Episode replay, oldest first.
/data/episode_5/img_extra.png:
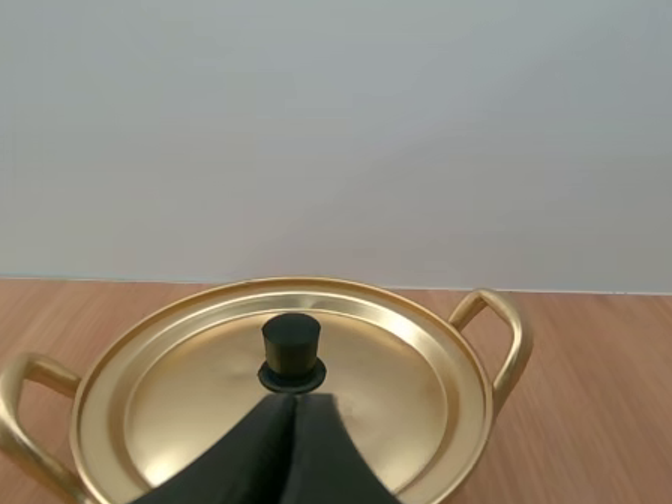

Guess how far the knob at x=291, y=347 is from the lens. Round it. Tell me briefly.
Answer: Approximately 22 cm.
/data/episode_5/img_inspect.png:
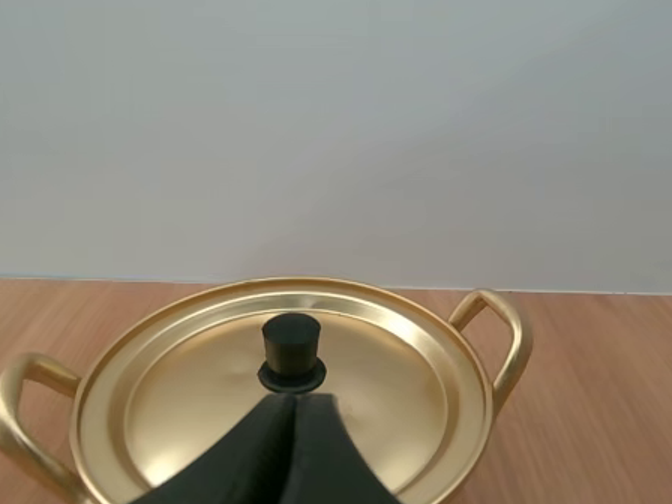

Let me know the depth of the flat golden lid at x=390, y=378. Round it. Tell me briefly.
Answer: Estimated at 25 cm.
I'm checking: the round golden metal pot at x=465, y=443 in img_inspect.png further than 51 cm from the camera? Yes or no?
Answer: no
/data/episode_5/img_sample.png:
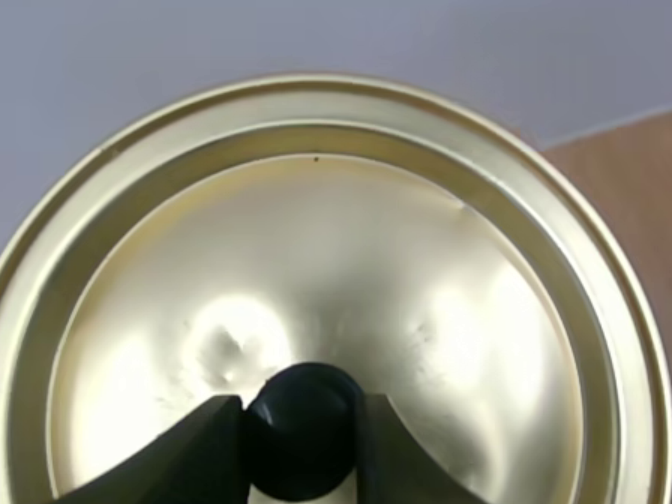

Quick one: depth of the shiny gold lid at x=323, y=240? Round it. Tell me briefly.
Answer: 15 cm.
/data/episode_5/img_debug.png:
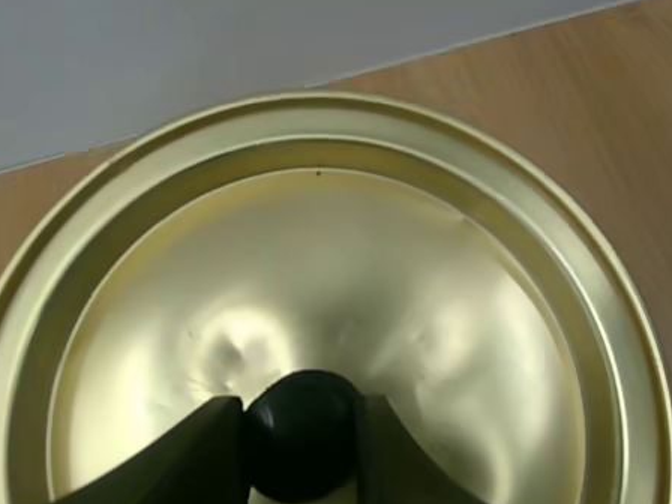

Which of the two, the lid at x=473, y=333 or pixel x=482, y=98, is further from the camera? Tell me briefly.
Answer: Pixel x=482, y=98, by depth.
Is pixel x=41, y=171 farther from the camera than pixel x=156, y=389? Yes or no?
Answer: yes
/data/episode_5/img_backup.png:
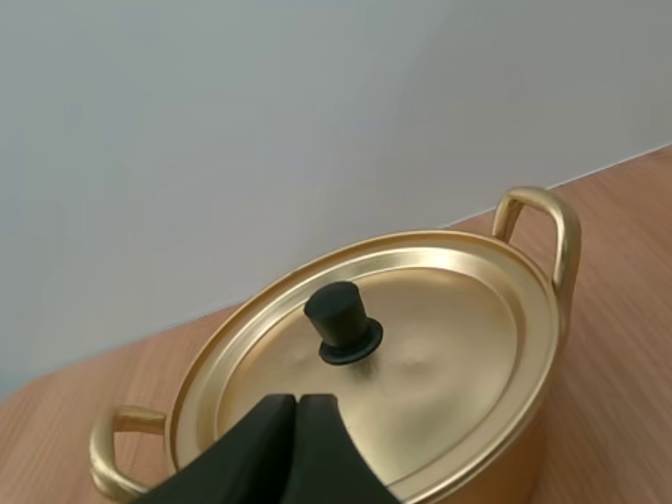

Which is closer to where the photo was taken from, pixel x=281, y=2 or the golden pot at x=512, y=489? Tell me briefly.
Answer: The golden pot at x=512, y=489, I think.
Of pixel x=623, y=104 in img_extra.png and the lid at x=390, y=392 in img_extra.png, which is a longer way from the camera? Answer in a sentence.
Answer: It would be pixel x=623, y=104 in img_extra.png.
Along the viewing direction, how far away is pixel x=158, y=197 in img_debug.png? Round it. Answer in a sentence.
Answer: I'd estimate 16 cm.
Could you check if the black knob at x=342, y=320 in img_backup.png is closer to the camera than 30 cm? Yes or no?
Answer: yes
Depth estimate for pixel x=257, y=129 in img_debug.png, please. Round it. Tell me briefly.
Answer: Depth: 16 cm.
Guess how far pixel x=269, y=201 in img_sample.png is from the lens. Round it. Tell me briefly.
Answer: About 16 cm from the camera.
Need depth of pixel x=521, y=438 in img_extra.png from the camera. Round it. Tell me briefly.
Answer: Approximately 31 cm.
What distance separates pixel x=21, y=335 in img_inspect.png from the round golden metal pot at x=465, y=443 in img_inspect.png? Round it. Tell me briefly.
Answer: Looks like 31 cm.
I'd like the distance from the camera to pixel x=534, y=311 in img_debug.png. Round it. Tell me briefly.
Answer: 14 cm.
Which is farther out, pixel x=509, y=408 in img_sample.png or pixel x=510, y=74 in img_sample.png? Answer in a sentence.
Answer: It's pixel x=510, y=74 in img_sample.png.
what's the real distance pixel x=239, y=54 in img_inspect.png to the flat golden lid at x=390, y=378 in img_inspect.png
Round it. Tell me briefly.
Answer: Close to 23 cm.
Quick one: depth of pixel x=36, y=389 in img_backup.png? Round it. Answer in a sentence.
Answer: Its depth is about 48 cm.
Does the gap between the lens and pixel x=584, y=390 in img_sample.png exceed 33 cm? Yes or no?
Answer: no
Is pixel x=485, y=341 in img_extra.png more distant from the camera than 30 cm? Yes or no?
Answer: yes
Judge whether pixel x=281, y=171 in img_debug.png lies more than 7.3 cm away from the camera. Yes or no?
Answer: yes
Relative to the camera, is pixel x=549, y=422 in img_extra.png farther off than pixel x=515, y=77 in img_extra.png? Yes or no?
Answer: no
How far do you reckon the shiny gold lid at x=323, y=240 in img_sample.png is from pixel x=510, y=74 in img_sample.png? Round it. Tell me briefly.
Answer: Best guess: 26 cm.
